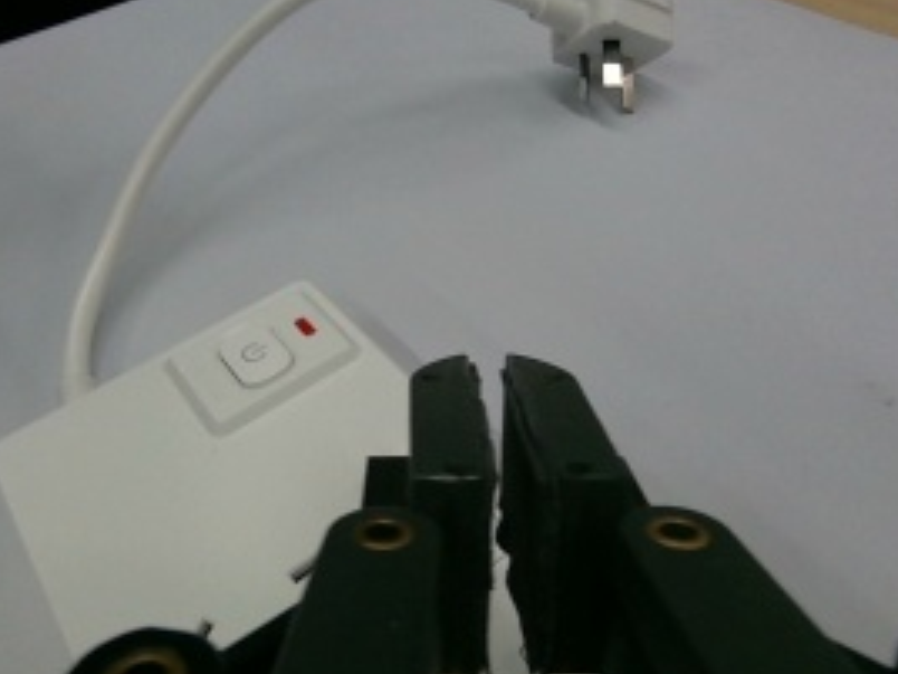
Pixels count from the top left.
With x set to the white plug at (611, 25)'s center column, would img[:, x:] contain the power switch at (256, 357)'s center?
no

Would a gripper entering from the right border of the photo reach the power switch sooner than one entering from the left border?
no

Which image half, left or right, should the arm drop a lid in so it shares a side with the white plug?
right

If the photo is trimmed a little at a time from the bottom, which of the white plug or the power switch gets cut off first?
the power switch

